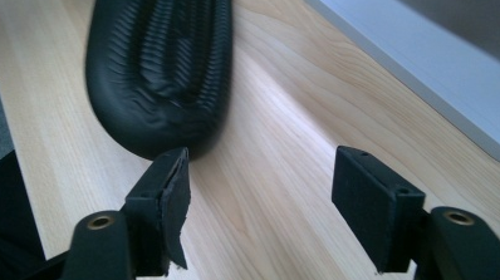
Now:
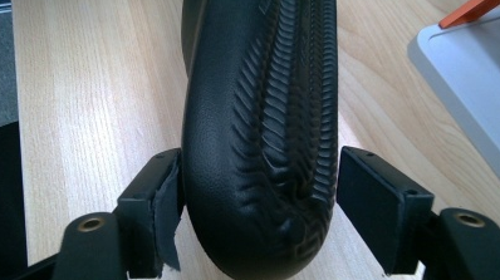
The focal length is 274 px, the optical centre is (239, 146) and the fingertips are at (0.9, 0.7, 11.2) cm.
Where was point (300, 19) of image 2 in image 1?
out of view
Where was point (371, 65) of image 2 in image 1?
[271, 15]
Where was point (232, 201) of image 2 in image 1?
[115, 98]
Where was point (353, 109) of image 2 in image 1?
[261, 52]
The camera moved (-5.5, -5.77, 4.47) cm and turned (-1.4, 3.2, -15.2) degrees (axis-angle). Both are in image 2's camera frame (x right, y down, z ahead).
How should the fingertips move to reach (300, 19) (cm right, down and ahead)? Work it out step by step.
In image 1: out of view, so can't triangulate
Depth ≈ 12.9 cm
Right of the camera = (x - centre x) × depth / focal length = (300 - 239) × 12.9 / 274 = 2.9 cm
Down from the camera = (y - centre y) × depth / focal length = (19 - 146) × 12.9 / 274 = -6.0 cm
From the fingertips = (right, down, depth) - fingertips = (2.9, -6.0, 12.9) - (0.9, 0.7, 11.2) = (2.0, -6.7, 1.7) cm
If I closed now, would that point be between the fingertips? no
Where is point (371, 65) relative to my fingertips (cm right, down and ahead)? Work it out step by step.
In image 1: (271, 15)
Lens distortion: small
Without the rotation = (271, 15) rotated by (1.4, -3.2, 15.2) degrees = (290, 19)
Shift in x = 290 - 371 = -81 px
Pixels from centre = 290 - 239 = 51 px
Depth = (focal length × move right - pixels from centre × move ahead) / shift = (274 × (-5.5) - 51 × 4.47) / (-81) = (-1507 - 227.97) / (-81) = -1734.97 / (-81) = 21.4 cm
Right of the camera = (x - centre x) × depth / focal length = (371 - 239) × 21.4 / 274 = 10.3 cm
Down from the camera = (y - centre y) × depth / focal length = (65 - 146) × 21.4 / 274 = -6.3 cm
From the fingertips = (right, down, depth) - fingertips = (10.3, -6.3, 21.4) - (0.9, 0.7, 11.2) = (9.4, -7.0, 10.2) cm
If I closed now, would that point be between the fingertips? no
